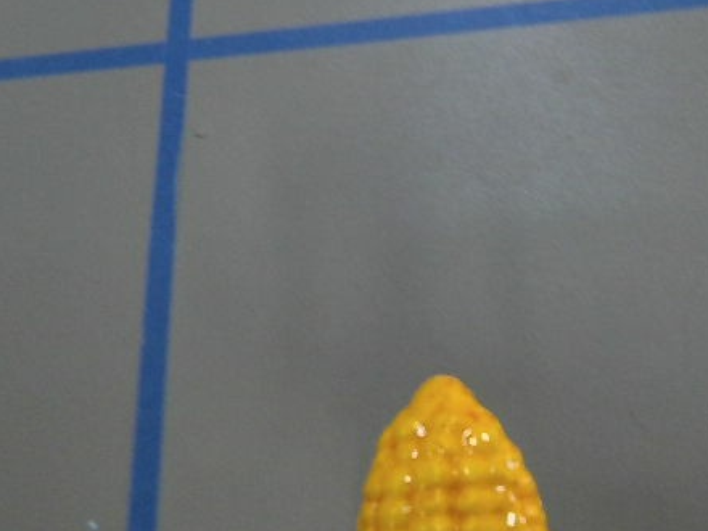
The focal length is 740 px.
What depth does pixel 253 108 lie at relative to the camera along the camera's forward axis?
0.299m

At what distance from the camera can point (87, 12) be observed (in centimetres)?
32.9

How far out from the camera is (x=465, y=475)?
5.41 inches

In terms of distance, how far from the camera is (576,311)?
0.820ft

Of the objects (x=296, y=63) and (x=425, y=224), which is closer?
(x=425, y=224)

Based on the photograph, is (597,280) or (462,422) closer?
(462,422)

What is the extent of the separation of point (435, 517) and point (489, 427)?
0.021m

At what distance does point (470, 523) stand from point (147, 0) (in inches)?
10.78

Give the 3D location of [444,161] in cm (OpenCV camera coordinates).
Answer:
(3.4, -3.9, 27.6)

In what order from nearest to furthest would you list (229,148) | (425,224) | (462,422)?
1. (462,422)
2. (425,224)
3. (229,148)

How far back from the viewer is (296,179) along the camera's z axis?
28.6 cm

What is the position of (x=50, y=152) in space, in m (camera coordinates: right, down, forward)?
(-0.126, -0.047, 0.311)

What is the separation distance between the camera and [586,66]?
27.6 cm

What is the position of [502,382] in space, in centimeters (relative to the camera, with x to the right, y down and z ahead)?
(5.0, 3.9, 24.8)

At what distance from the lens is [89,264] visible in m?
0.293

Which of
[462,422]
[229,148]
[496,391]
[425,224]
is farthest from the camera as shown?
[229,148]

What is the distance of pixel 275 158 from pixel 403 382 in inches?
3.98

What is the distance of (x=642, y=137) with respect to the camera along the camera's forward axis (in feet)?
0.865

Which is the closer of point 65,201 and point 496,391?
point 496,391

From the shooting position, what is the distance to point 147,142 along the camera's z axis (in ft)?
0.997

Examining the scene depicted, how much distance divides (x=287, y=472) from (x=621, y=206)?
14.7 cm

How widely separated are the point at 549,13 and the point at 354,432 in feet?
0.578
